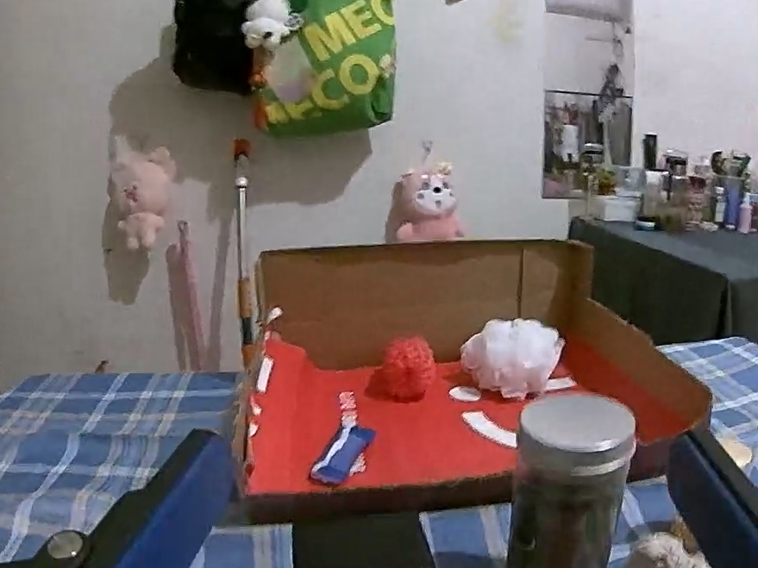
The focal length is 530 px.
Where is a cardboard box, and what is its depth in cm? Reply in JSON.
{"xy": [343, 303], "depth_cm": 56.0}
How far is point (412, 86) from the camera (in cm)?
133.3
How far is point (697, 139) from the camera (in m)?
1.565
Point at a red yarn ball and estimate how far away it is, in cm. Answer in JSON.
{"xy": [405, 370], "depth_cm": 49.7}
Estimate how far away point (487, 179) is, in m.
1.444
